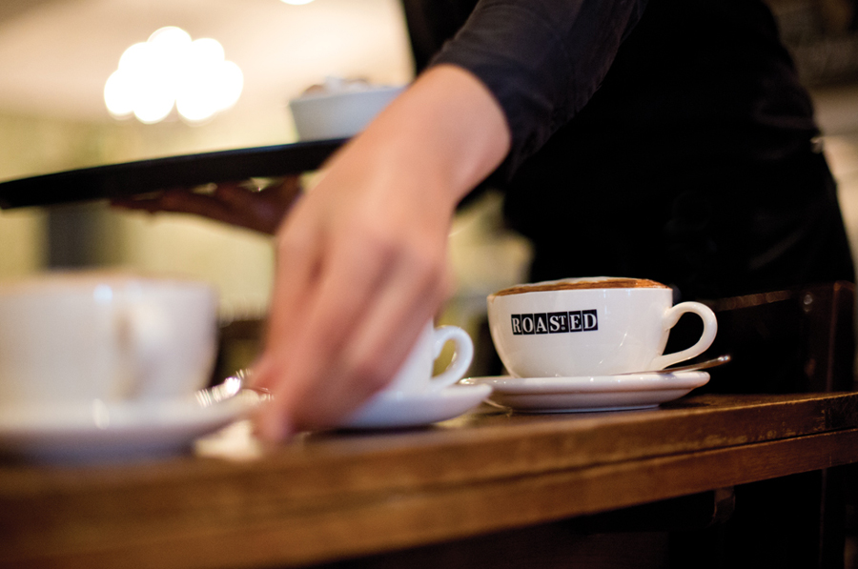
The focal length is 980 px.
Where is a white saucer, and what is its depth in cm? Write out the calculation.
Location: (590, 391)
Endpoints: (464, 383), (708, 379)
Size in pixels = √((708 - 464)² + (383 - 379)²) = 244 px
Actual size ≈ 14.1 cm
Distance from the camera = focal length × actual size / size in pixels = 980 × 14.1 / 244 = 56.6 cm
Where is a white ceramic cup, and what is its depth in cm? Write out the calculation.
Location: (589, 327)
Endpoints: (490, 329), (717, 325)
Size in pixels = √((717 - 490)² + (329 - 325)²) = 227 px
Actual size ≈ 14.0 cm
Distance from the camera = focal length × actual size / size in pixels = 980 × 14.0 / 227 = 60.4 cm
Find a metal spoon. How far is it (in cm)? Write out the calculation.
Location: (688, 367)
Endpoints: (618, 375), (731, 358)
Size in pixels = √((731 - 618)² + (375 - 358)²) = 114 px
Actual size ≈ 7.3 cm
Distance from the camera = focal length × actual size / size in pixels = 980 × 7.3 / 114 = 62.8 cm
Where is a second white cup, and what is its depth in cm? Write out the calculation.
Location: (426, 359)
Endpoints: (385, 391), (467, 334)
Size in pixels = √((467 - 385)² + (391 - 334)²) = 100 px
Actual size ≈ 5.3 cm
Distance from the camera = focal length × actual size / size in pixels = 980 × 5.3 / 100 = 51.9 cm
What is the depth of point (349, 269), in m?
0.424
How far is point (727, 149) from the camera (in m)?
0.913
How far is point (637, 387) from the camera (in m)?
0.555
